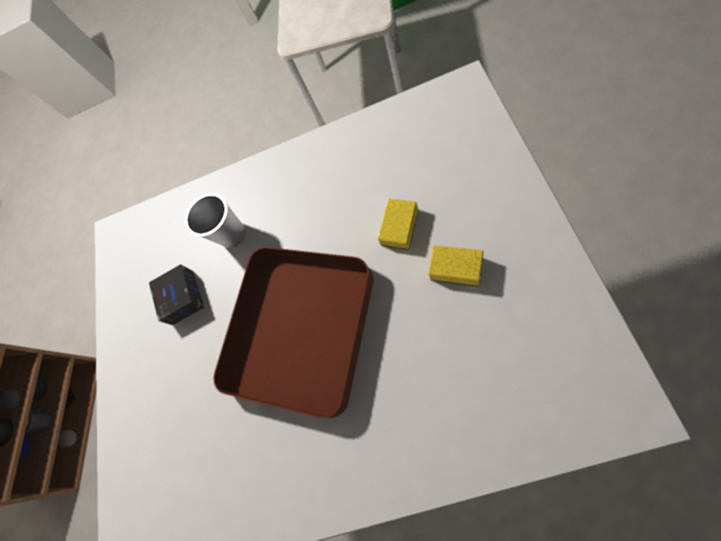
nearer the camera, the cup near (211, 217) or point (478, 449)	point (478, 449)
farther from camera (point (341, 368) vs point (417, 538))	point (417, 538)
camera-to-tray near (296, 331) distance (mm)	763
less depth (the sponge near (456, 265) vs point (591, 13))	sponge near (456, 265)
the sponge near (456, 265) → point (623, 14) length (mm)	1755
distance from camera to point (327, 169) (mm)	873
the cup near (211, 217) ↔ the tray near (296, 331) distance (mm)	312
